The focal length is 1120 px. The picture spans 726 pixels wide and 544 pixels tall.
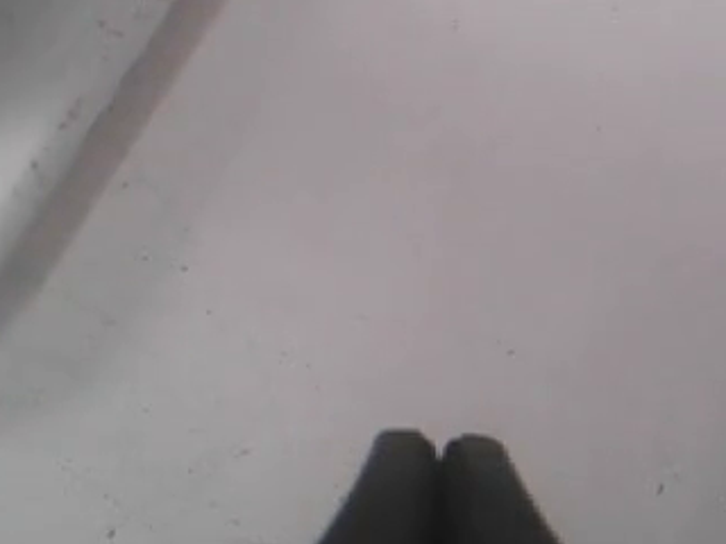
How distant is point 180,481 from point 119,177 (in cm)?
6.3

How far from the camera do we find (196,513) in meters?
0.217

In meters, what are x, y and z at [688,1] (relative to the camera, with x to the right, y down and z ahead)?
(0.075, -0.063, 0.253)

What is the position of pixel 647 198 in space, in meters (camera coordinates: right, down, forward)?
(0.062, -0.016, 0.240)

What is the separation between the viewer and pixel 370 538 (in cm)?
9.4

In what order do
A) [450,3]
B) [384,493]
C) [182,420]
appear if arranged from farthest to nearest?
[450,3] > [182,420] > [384,493]

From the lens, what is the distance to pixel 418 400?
22.5cm

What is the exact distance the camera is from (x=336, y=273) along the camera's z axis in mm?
231

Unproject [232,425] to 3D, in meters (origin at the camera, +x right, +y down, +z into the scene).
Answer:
(-0.025, 0.030, 0.222)

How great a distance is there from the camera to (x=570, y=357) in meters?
0.229

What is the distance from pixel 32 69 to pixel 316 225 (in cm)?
6.7

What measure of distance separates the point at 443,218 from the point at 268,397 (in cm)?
5.2

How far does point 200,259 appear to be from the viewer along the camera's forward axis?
0.755 ft

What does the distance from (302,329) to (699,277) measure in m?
0.085

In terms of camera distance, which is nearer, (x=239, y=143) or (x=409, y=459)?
(x=409, y=459)

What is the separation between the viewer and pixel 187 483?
21.9cm

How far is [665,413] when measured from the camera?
0.746ft

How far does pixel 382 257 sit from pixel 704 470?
7.9cm

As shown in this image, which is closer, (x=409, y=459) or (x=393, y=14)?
(x=409, y=459)

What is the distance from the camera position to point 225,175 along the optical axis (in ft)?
0.772

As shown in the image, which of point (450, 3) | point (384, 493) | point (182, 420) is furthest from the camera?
point (450, 3)

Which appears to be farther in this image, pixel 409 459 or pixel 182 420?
pixel 182 420
